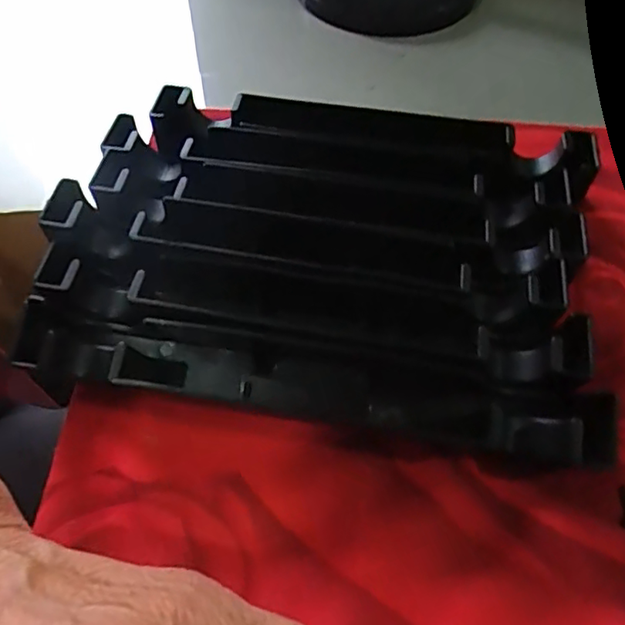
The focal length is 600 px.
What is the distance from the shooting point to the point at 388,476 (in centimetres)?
20.6

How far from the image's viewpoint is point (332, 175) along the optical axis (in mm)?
254

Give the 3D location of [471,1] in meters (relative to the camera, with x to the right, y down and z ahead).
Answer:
(0.433, -0.843, 1.630)

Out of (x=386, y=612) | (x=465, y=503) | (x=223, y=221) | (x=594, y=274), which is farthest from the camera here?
(x=594, y=274)

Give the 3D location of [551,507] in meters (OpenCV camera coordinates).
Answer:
(0.082, 0.066, 0.205)

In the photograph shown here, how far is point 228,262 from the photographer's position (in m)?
0.22

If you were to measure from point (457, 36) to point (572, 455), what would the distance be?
5.291ft

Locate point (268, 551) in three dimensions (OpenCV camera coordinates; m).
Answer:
(-0.014, 0.077, 0.192)

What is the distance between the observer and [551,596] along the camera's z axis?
188 millimetres

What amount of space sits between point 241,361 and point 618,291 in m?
0.16

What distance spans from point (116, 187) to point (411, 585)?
0.18 m

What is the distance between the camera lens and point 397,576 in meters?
0.19

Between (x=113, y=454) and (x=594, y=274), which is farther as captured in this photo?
(x=594, y=274)

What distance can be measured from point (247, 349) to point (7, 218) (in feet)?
1.47

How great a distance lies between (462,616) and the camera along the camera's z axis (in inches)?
7.24

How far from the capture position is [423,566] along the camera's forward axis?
0.19m

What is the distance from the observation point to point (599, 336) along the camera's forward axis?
0.24 meters

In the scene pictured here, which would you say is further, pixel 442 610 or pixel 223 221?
pixel 223 221

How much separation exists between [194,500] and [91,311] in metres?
0.08

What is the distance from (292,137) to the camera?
268 mm

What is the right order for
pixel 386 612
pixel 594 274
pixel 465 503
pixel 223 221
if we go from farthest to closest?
pixel 594 274 > pixel 223 221 > pixel 465 503 > pixel 386 612

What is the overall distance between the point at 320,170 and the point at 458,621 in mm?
176
